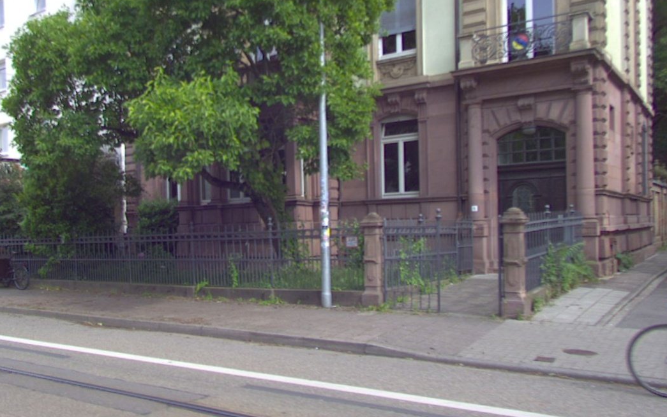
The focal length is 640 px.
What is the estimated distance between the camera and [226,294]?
43.8 feet

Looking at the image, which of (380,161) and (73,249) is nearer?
(73,249)

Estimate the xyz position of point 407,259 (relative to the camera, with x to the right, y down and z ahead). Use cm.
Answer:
(142, 99, 1296)

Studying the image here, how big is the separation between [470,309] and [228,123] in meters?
5.47

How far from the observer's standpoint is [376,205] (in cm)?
1823

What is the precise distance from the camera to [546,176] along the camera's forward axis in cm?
1632

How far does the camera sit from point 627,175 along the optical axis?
18615 millimetres

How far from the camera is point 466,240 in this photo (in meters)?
16.4

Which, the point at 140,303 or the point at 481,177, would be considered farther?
the point at 481,177

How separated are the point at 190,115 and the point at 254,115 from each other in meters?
1.33

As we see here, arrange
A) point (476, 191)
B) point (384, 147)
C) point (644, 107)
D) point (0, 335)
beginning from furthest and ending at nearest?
point (644, 107), point (384, 147), point (476, 191), point (0, 335)

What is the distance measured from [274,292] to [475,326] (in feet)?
14.0

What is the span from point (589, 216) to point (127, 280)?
1209 cm

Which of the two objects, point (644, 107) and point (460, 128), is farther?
point (644, 107)

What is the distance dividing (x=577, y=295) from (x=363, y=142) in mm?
4877

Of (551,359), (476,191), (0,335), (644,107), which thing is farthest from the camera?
(644,107)

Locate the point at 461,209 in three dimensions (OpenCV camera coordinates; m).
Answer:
(3.19, 0.04, 17.05)

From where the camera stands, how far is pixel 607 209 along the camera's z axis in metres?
15.8

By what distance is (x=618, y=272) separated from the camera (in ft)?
53.4

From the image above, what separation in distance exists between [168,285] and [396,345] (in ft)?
27.9

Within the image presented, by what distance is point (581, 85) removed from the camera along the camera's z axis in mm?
15425

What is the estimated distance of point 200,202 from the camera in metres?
19.6

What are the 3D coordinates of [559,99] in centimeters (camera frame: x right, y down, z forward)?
(513, -242, 1589)
